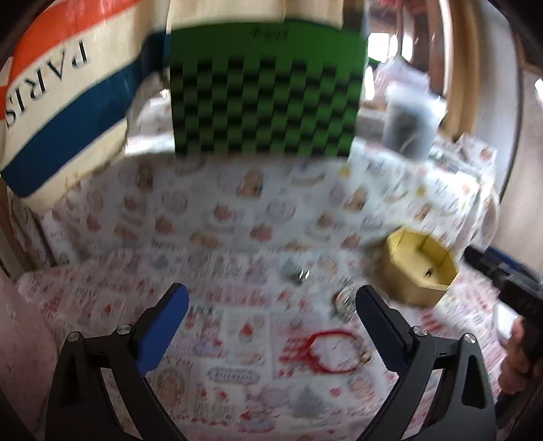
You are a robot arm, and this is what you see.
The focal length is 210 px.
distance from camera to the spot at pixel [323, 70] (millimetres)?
137

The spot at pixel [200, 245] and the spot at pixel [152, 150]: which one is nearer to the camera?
spot at pixel [152, 150]

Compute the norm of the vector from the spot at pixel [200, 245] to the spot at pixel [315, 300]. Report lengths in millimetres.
170

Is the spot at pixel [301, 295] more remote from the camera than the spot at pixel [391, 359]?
Yes.

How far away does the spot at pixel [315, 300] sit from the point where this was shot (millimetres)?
225

